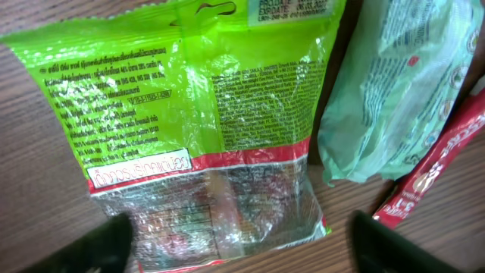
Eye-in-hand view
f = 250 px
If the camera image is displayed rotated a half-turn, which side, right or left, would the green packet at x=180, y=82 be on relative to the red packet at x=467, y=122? Right
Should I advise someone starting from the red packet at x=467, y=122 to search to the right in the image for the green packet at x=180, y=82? No
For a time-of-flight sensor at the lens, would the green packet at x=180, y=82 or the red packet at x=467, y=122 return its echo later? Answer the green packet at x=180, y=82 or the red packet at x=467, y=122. The red packet
